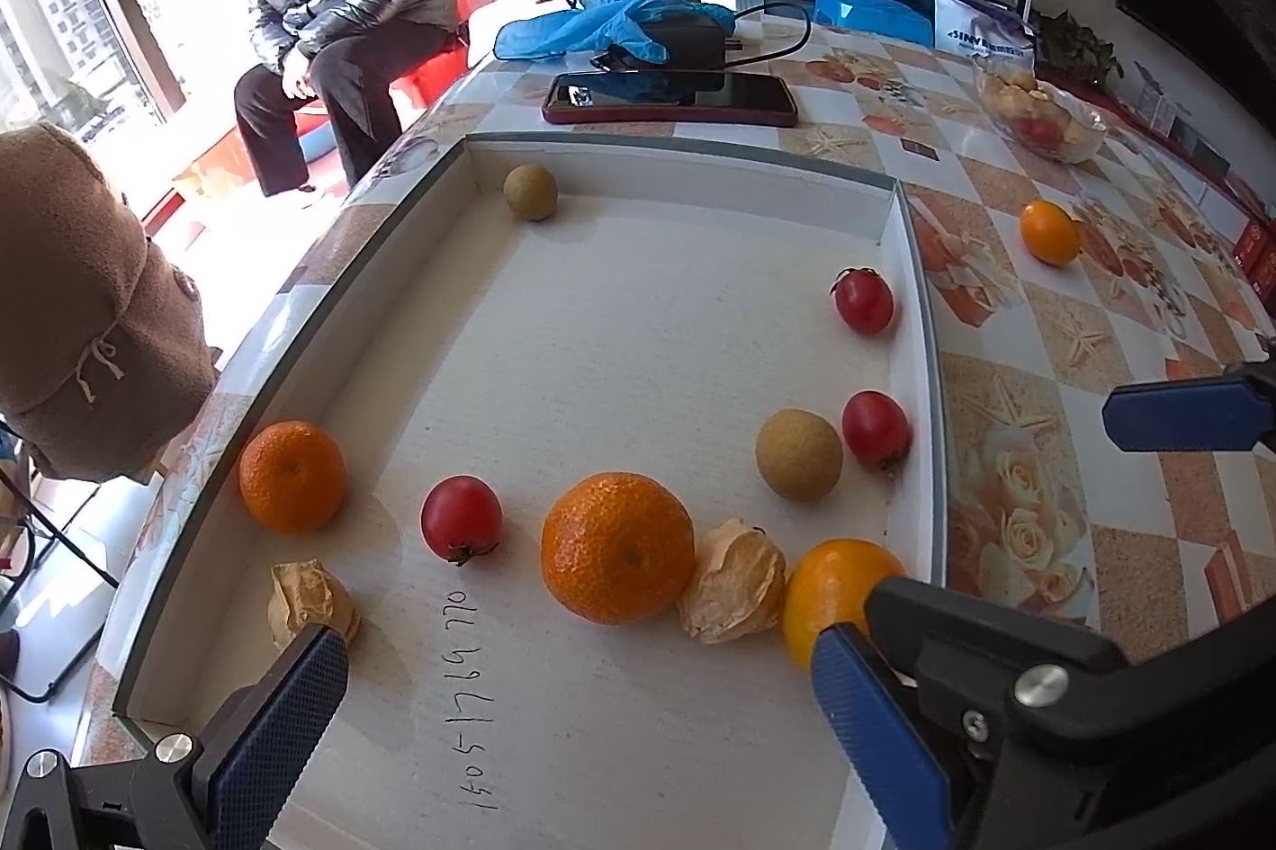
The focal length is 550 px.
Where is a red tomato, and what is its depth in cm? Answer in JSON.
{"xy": [458, 512], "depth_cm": 14.7}
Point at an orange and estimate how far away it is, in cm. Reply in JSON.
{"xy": [618, 541], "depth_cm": 12.4}
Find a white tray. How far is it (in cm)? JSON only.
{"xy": [673, 845], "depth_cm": 11.5}
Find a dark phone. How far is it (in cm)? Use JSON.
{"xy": [733, 98], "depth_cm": 28.2}
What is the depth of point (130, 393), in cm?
57.4
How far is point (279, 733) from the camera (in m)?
0.075
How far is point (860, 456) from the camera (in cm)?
15.2
